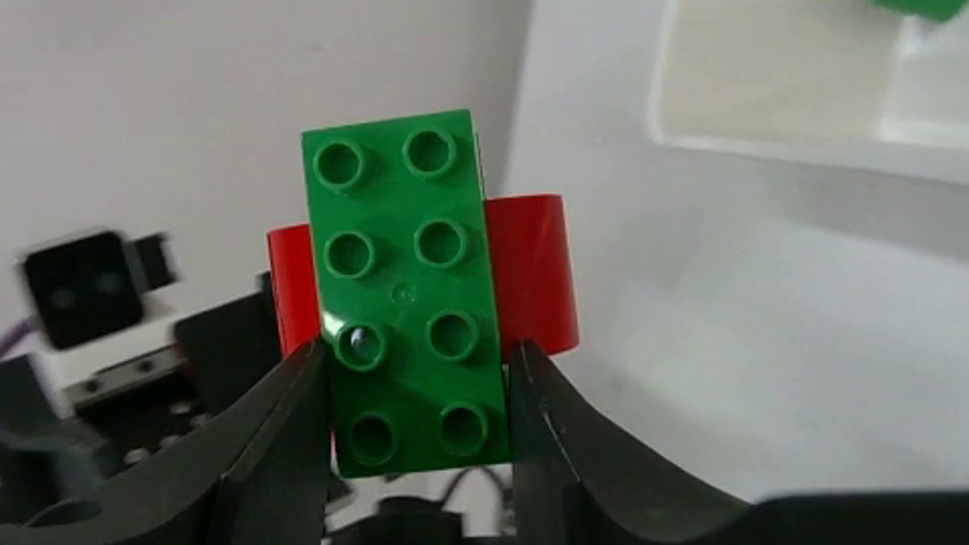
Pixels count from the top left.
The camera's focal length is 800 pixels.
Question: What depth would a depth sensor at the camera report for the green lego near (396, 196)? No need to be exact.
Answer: 14 cm

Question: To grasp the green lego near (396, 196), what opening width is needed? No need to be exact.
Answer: 3 cm

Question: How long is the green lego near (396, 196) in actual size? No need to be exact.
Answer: 6 cm

